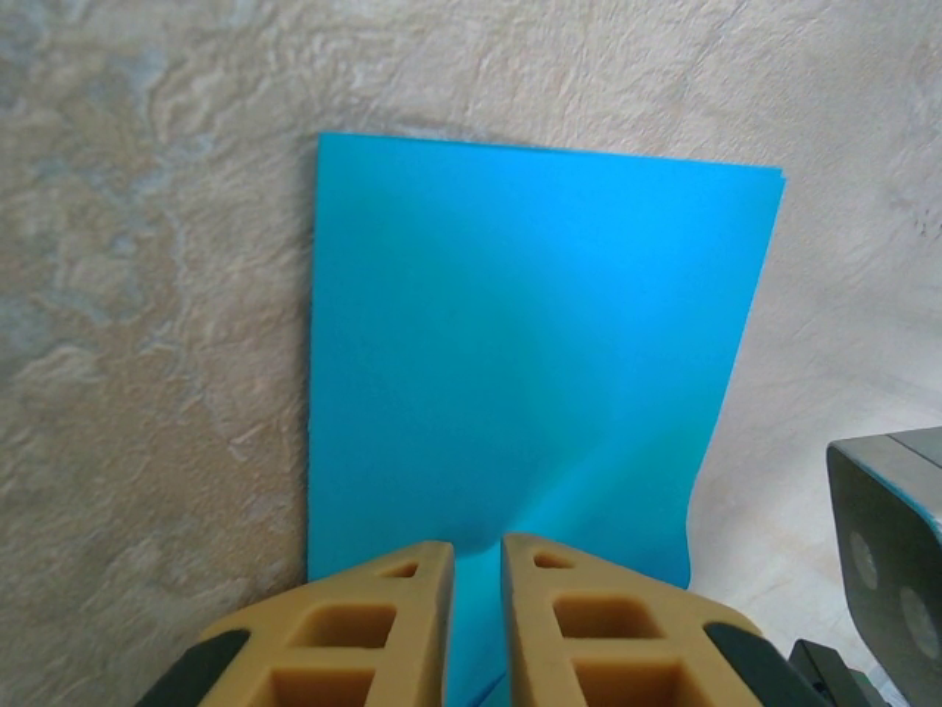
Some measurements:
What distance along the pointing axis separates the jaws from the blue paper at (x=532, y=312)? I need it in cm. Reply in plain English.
Along the tool axis, the blue paper sits beyond the tool tip by 0.7 cm.
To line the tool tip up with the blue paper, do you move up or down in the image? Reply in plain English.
For the fingers to point right at the blue paper, the wrist-cam view says move up.
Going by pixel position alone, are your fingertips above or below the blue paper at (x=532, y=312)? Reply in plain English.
The fingertips appear below the blue paper at (x=532, y=312) in the photo.
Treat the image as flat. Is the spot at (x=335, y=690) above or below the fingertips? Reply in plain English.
The spot at (x=335, y=690) appears below the fingertips in the image.
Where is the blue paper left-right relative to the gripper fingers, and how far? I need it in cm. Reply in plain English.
The left/right displacement of the blue paper relative to the tool tip is 0.9 cm right.
